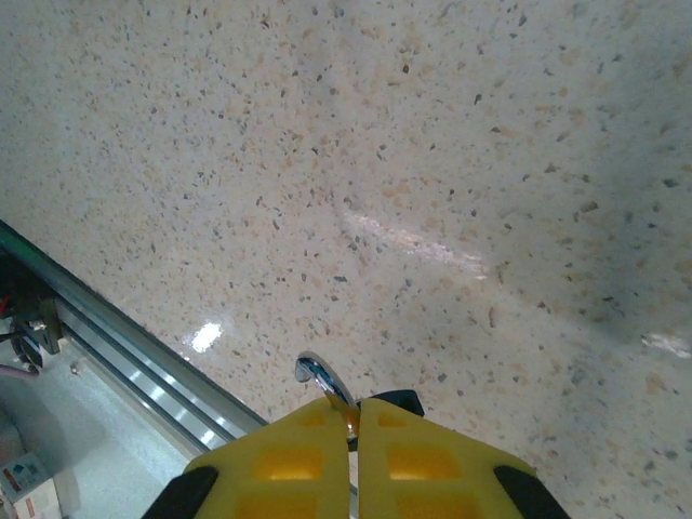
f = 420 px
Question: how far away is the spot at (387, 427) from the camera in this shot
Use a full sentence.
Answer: From the viewpoint of this photo, the spot at (387, 427) is 7.7 cm away.

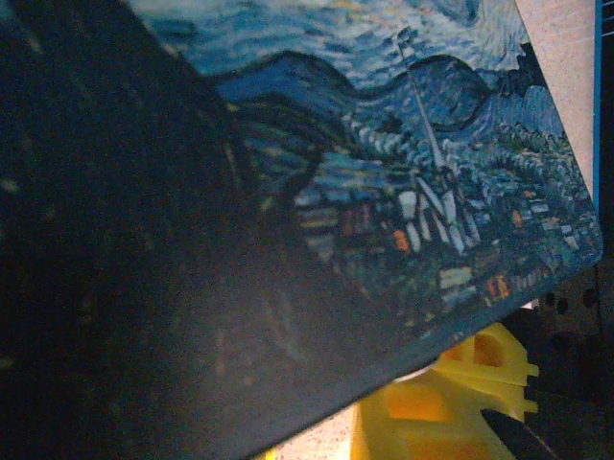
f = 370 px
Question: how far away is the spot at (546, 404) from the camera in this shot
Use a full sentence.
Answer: From the viewpoint of this photo, the spot at (546, 404) is 11.3 cm away.

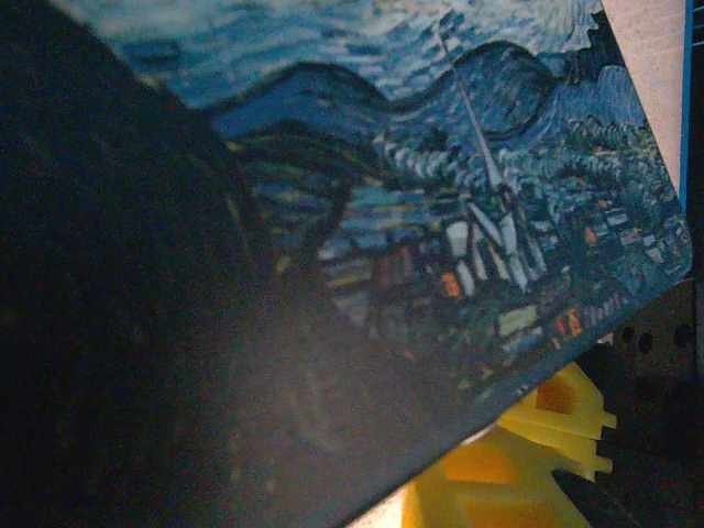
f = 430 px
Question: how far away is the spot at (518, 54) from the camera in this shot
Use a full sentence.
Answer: From the viewpoint of this photo, the spot at (518, 54) is 7.6 cm away.

